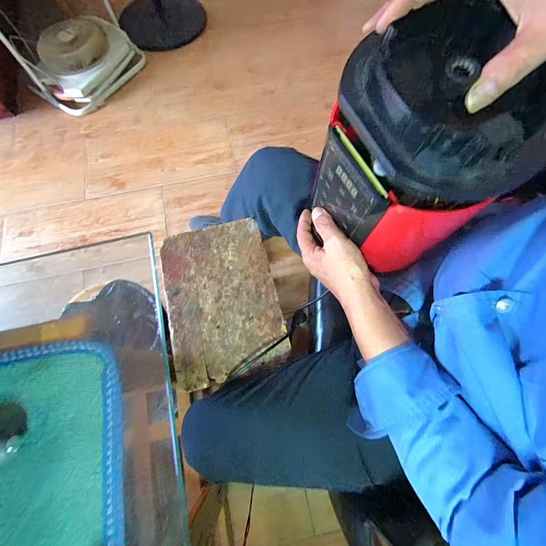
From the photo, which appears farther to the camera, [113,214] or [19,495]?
[113,214]

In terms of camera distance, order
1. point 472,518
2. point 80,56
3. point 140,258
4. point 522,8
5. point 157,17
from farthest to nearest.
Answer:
point 157,17, point 80,56, point 140,258, point 472,518, point 522,8

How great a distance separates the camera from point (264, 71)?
130.4cm

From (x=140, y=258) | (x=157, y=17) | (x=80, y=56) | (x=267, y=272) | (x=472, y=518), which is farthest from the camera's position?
(x=157, y=17)

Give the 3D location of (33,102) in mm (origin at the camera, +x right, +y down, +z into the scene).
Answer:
(-1060, -753, 1229)

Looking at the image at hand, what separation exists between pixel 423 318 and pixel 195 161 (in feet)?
3.546

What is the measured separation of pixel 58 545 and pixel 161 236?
0.940 meters

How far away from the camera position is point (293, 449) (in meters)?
0.427

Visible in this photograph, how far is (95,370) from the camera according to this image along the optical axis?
251 mm

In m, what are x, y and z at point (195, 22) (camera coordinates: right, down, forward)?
(-0.371, -1.206, 1.337)

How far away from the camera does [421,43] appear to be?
0.227 m

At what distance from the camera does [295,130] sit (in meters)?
1.234

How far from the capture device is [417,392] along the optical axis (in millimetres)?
276

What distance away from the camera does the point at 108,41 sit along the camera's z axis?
4.076ft

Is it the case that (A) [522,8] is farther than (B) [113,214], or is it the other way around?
(B) [113,214]

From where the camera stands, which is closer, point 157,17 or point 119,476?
point 119,476

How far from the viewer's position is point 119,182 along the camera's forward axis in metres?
1.111

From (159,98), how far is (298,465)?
58.85 inches

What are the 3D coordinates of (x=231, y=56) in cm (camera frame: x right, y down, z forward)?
(-20.0, -103.8, 133.6)

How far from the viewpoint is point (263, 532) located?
30.18 inches

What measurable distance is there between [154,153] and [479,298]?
1.249 metres

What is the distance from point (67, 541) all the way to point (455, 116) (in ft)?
1.468

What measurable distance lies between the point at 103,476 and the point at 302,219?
36.0 cm
